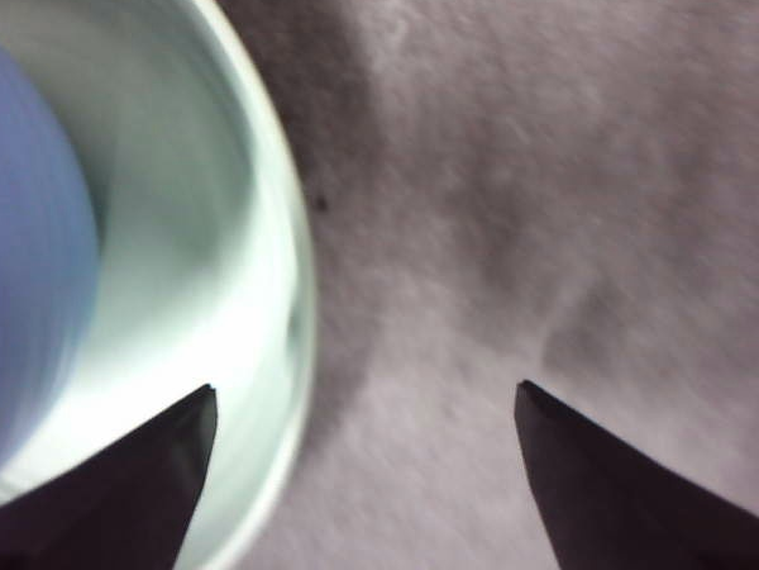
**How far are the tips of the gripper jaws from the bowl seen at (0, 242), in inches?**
I estimate 3 inches.

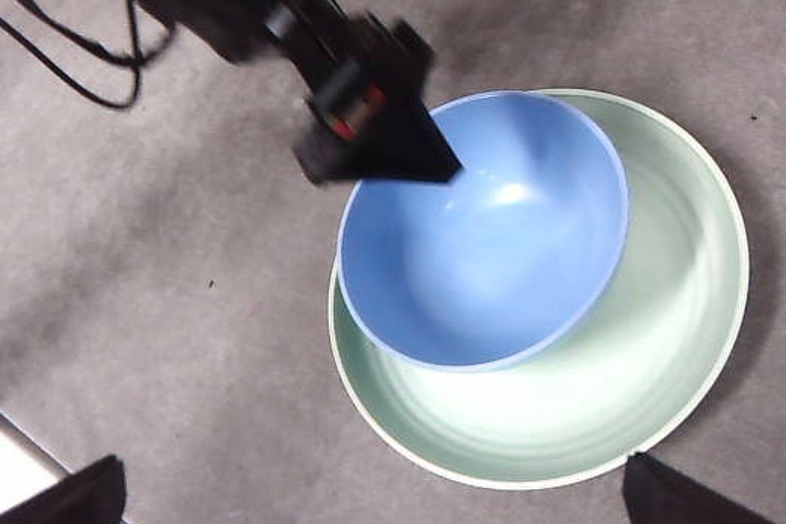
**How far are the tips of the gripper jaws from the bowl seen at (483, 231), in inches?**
I estimate 10 inches.

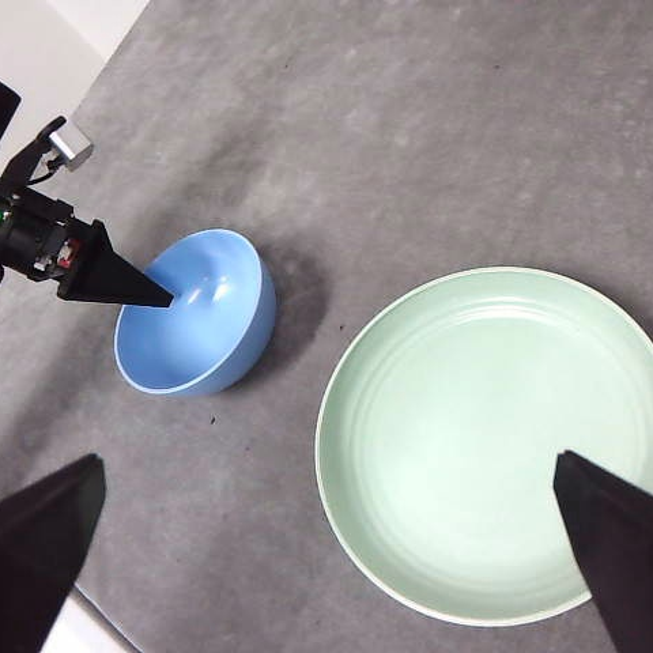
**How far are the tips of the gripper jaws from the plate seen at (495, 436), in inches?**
I estimate 10 inches.

